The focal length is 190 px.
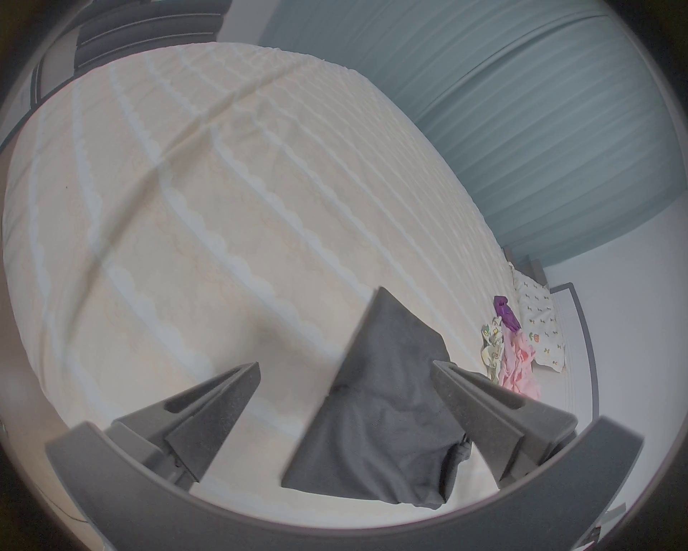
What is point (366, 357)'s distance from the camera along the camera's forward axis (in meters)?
0.165

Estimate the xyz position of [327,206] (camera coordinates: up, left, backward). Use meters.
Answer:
(0.087, 0.020, -0.224)

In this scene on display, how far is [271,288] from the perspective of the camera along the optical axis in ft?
0.507

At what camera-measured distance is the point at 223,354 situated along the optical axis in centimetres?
11.6

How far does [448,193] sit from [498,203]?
3.170ft

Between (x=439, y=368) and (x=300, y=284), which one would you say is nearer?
(x=439, y=368)

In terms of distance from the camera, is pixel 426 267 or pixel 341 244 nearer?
pixel 341 244

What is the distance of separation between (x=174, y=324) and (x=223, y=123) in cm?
23.6

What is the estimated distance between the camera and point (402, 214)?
0.325m

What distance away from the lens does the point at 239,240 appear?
0.150m

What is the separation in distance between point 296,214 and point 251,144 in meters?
0.114

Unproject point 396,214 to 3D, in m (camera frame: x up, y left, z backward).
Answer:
(0.108, -0.093, -0.311)

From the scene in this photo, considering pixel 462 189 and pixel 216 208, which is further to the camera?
pixel 462 189

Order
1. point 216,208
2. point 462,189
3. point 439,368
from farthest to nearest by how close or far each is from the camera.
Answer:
point 462,189 > point 216,208 > point 439,368

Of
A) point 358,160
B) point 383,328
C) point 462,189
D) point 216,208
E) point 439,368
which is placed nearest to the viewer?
point 439,368

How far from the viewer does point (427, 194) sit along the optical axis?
45.3 centimetres

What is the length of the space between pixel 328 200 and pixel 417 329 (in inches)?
7.73

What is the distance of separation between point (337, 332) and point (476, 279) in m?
0.502

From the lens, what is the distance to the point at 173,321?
0.336ft

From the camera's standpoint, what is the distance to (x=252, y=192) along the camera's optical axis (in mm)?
170

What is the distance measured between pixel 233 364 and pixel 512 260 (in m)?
1.904

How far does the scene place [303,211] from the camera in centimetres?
20.0

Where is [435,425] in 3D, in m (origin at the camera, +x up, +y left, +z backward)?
(-0.183, -0.112, -0.174)
